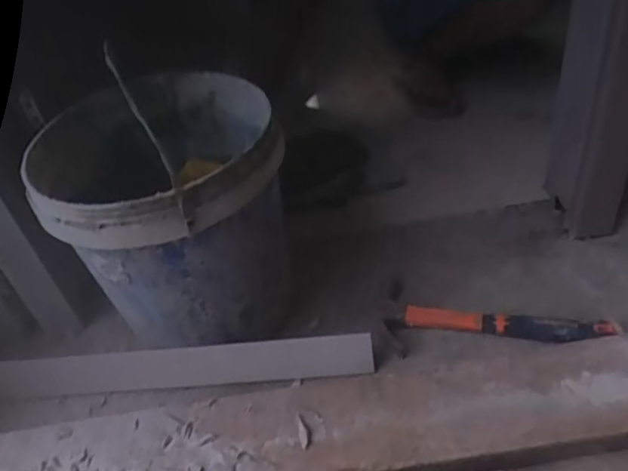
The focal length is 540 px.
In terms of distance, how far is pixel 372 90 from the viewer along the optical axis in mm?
1343

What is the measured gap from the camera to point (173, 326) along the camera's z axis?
2.248 feet

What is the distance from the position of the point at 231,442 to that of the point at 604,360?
1.450 feet

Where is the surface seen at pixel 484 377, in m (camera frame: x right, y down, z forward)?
(0.204, 0.169, 0.643)

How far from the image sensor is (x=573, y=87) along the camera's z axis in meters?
0.83

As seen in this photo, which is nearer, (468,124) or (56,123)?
(56,123)

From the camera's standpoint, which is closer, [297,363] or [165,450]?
[165,450]

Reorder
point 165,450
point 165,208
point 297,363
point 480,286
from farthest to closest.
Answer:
point 480,286 → point 297,363 → point 165,450 → point 165,208

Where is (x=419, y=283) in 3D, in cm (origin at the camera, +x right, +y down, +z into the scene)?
(16.4, 7.5, 84.2)

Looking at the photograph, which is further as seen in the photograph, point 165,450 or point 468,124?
point 468,124

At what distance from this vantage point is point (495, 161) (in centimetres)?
113.4

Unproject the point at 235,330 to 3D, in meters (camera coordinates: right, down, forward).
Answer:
(-0.104, 0.128, 0.721)

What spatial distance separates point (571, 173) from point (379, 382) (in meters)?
0.60

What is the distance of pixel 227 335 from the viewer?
72.0 cm

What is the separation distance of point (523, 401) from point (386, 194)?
49.1cm

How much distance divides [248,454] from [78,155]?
0.43 m

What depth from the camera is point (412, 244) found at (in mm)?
907

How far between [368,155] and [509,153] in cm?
30.7

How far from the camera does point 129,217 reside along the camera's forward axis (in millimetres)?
543

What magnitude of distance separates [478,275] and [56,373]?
638mm

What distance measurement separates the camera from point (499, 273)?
84.5 cm

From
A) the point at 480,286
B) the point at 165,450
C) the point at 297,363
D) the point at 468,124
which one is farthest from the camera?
the point at 468,124

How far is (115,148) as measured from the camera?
0.74m
